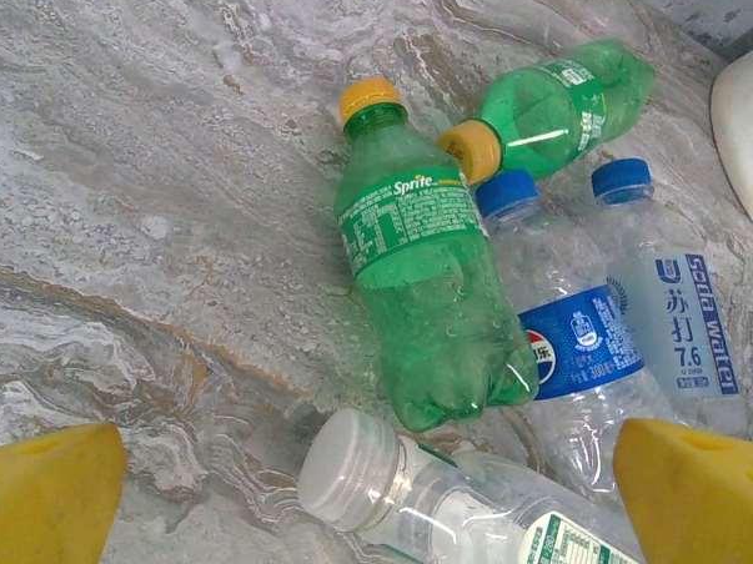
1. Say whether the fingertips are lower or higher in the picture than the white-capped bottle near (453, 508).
Higher.
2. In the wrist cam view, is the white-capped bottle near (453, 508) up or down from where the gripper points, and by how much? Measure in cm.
Down by 8.3 cm.
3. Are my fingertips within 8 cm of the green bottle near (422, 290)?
No.
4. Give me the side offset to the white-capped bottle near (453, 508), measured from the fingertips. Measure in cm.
Right by 3.2 cm.
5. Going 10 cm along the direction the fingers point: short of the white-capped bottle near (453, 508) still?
No.
